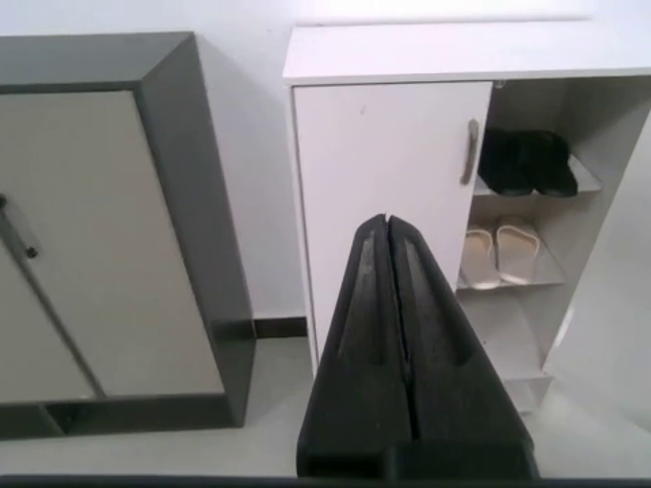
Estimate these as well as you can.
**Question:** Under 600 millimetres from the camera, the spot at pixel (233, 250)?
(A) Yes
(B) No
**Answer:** B

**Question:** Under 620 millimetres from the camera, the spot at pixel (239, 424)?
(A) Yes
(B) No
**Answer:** B

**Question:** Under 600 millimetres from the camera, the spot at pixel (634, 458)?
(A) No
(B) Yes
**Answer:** A

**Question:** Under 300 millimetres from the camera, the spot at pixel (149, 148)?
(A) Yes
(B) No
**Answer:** B

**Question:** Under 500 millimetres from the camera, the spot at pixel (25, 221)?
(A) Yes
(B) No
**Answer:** B

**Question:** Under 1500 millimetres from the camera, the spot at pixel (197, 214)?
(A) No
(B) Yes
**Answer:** B

